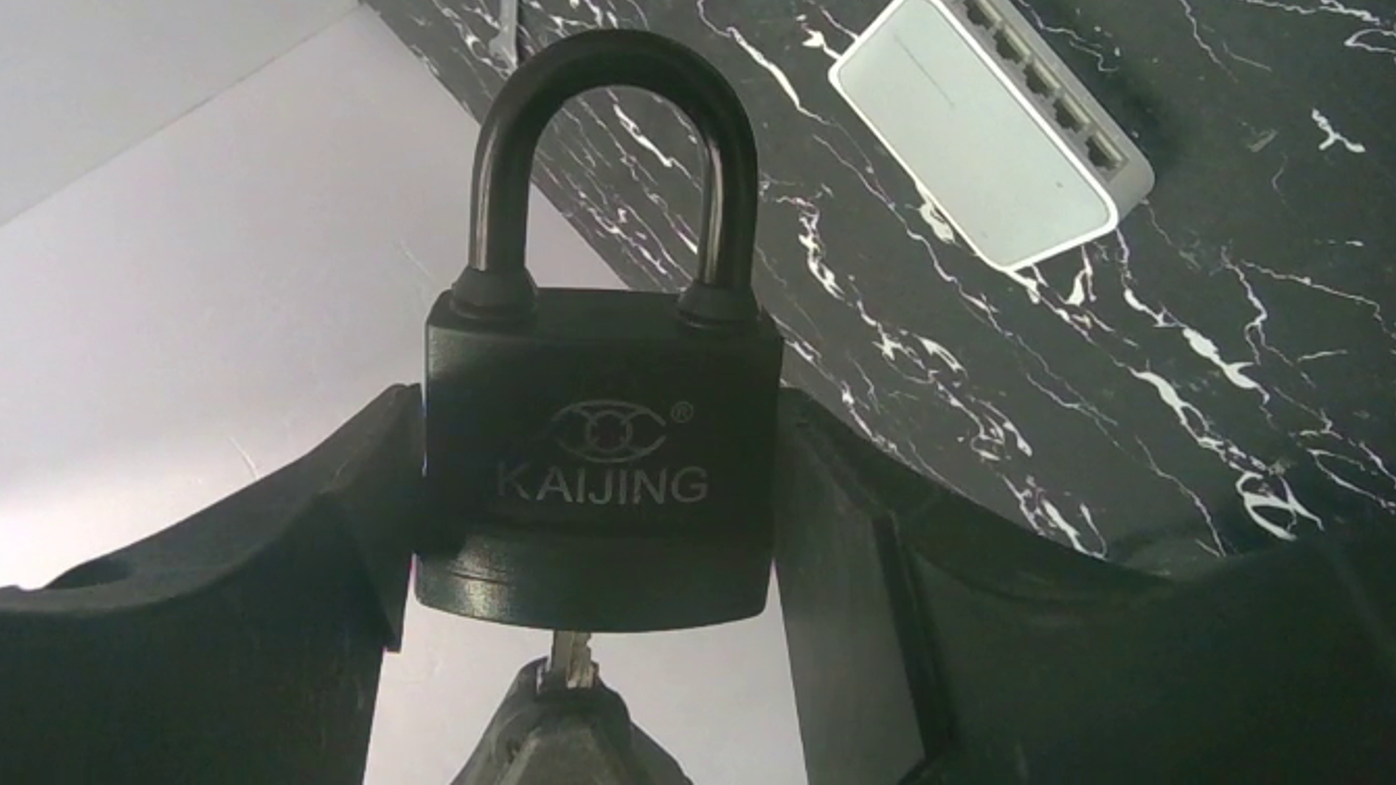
If the rule is 'grab the white rectangular network switch unless it is farther from the camera than the dark arched shackle', should the white rectangular network switch be grabbed?
A: no
B: yes
A

If a grayscale depth render shows close things white and distant things black, which would be whiter, the white rectangular network switch or the dark arched shackle?
A: the dark arched shackle
B: the white rectangular network switch
A

From the camera's view, can you rule out the dark arched shackle being to the left of the white rectangular network switch?
A: no
B: yes
A

If image x increased to the left instead, would the x of the dark arched shackle minus the x of the white rectangular network switch be positive or negative?
A: negative
B: positive
B

